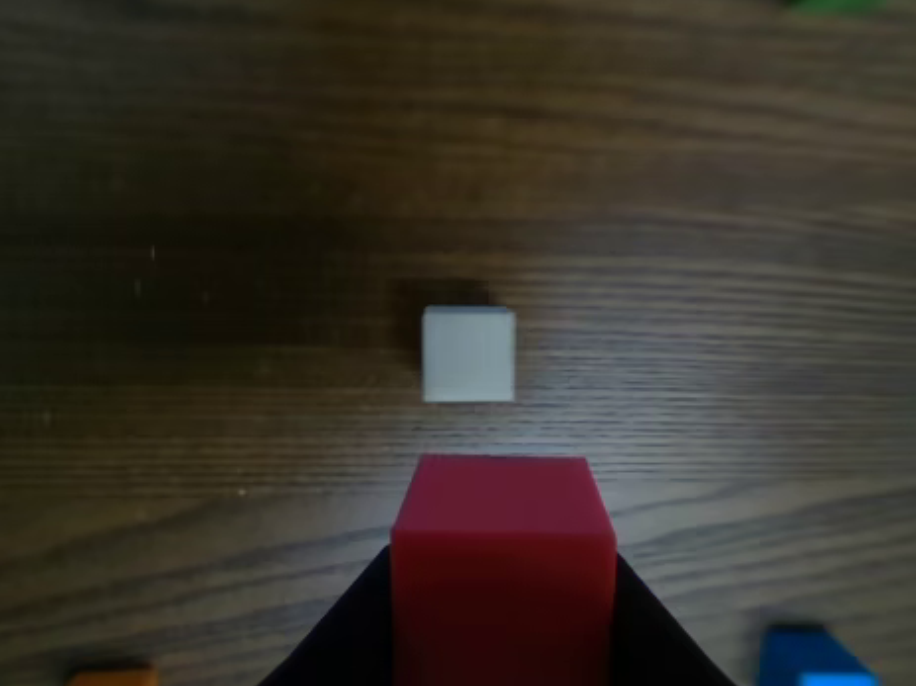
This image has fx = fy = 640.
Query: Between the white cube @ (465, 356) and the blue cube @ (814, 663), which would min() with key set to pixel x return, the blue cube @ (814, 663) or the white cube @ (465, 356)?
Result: The white cube.
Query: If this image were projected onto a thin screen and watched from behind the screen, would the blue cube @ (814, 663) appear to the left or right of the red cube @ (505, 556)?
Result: Left.
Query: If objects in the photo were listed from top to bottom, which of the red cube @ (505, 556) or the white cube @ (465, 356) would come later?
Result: The red cube.
